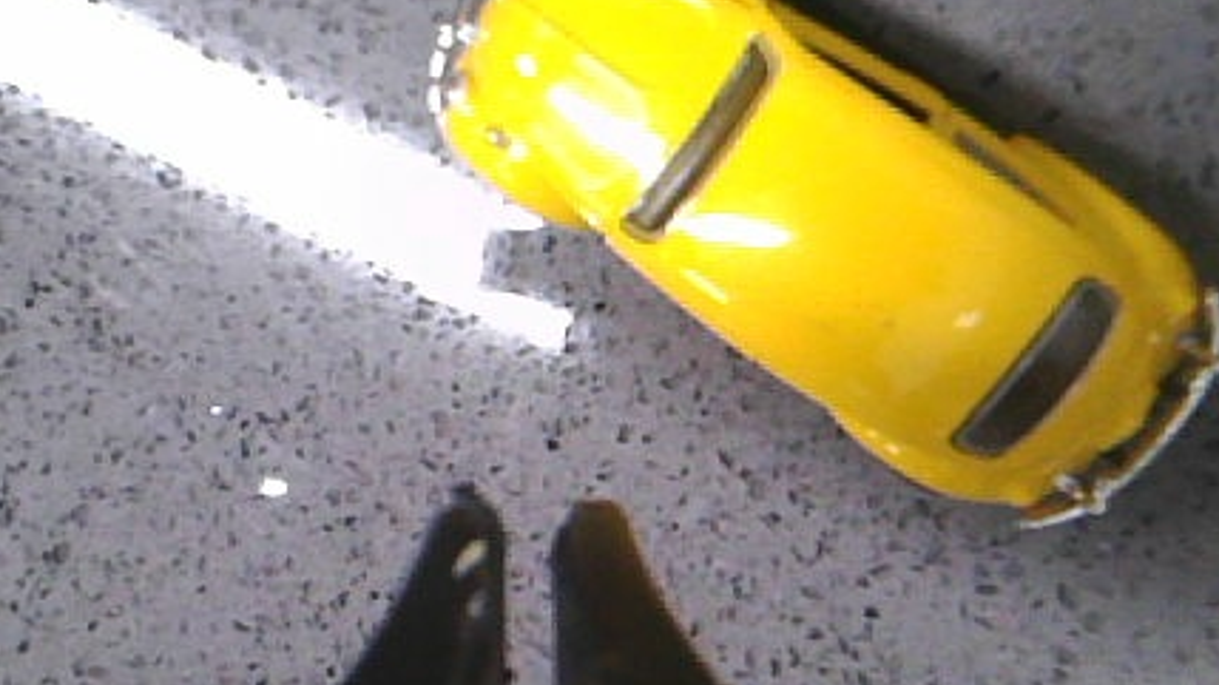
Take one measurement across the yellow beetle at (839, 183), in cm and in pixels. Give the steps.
Physical size ≈ 4.2 cm
Edge pixels: (731, 341), (913, 77)
Size in the image = sqrt((913 - 731)^2 + (341 - 77)^2) = 321 px
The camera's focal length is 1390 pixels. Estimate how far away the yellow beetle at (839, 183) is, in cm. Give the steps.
Depth = focal length * physical size / size in the image = 1390 * 4.2 / 321 = 18.2 cm
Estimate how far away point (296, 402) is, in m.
0.225
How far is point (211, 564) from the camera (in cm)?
23.1
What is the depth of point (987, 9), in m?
0.199
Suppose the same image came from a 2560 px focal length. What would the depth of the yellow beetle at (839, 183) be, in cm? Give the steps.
Depth = focal length * physical size / size in the image = 2560 * 4.2 / 321 = 33.5 cm
